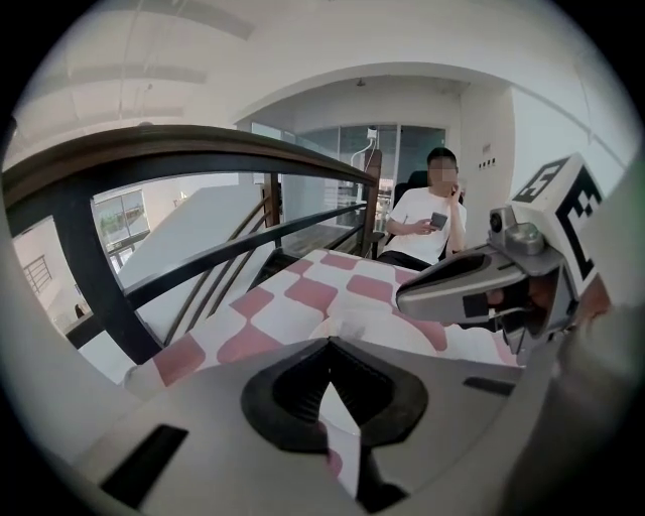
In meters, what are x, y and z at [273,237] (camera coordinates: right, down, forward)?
(-0.141, -0.064, 0.395)

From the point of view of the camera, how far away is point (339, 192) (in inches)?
136.83

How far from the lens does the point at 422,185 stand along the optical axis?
0.933 metres

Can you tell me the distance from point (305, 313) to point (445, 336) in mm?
208

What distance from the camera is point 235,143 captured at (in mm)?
211

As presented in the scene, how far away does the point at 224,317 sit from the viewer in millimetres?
195

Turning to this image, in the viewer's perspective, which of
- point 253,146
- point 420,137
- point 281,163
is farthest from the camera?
point 420,137

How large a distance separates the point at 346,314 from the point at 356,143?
3.726m

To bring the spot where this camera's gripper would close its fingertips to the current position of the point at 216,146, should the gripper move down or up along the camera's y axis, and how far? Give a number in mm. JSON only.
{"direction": "up", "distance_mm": 243}

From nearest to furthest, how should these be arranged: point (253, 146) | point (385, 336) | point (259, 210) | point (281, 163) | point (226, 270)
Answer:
point (385, 336) < point (253, 146) < point (281, 163) < point (226, 270) < point (259, 210)

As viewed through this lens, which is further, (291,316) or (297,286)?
(297,286)

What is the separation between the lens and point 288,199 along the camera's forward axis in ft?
13.442

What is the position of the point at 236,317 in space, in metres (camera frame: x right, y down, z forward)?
(-0.131, 0.083, 0.198)

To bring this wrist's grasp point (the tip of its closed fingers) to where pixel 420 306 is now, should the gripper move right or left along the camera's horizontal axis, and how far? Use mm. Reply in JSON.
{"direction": "right", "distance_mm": 71}

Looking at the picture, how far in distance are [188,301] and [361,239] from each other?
191.9 cm

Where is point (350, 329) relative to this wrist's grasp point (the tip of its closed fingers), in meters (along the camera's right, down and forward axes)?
(0.023, 0.033, 0.074)

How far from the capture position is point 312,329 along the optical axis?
0.193m

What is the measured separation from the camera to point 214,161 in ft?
0.645

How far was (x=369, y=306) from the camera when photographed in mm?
234

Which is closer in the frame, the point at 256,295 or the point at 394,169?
the point at 256,295

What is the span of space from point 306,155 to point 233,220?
1.661 meters

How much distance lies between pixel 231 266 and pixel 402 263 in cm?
186.1

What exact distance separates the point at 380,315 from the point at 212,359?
0.749ft

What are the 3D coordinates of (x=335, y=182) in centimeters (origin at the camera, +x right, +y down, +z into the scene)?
(21.5, -187.7, 341.1)

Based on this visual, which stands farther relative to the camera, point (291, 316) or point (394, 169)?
point (394, 169)

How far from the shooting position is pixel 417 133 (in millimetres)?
2181

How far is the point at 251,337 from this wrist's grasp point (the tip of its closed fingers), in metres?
0.128
